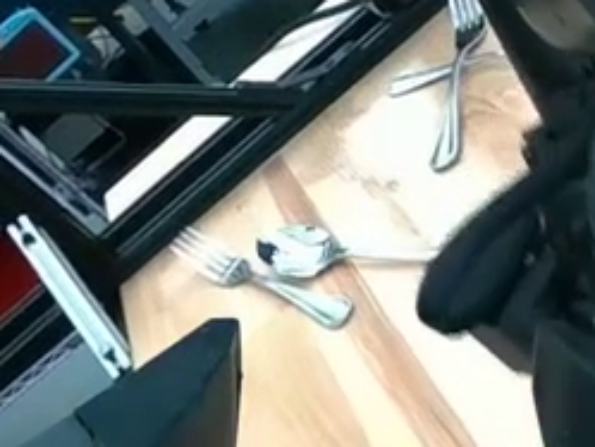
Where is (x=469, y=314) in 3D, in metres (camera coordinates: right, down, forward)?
(0.048, 0.025, 0.213)

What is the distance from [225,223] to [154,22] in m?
2.241

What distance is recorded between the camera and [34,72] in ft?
8.310

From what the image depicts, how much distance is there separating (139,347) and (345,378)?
219 millimetres

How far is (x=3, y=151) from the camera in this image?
624 millimetres

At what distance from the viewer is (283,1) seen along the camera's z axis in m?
2.887

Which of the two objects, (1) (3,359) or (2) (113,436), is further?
(1) (3,359)

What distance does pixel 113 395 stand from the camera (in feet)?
0.261

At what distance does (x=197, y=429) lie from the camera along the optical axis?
3.13 inches

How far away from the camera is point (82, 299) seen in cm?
61.2

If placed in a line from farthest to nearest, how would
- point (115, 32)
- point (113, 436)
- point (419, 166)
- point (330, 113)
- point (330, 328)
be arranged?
point (115, 32) > point (330, 113) > point (419, 166) > point (330, 328) > point (113, 436)

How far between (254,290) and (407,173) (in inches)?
5.39

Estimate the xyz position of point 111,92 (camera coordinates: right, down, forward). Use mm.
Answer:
(-146, -103, 610)

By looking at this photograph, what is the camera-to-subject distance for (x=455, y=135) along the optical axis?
1.720 feet

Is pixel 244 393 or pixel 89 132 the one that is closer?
pixel 244 393

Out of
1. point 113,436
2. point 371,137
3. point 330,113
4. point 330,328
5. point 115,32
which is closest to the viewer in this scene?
point 113,436

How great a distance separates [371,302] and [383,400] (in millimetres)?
73

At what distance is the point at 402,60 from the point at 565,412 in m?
0.566

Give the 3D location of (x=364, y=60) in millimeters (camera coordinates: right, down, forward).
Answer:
(57, -139, 657)

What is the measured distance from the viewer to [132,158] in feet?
9.573

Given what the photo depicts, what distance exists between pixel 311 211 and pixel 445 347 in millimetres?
194

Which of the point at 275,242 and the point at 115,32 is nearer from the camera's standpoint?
the point at 275,242

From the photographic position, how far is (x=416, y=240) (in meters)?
0.482
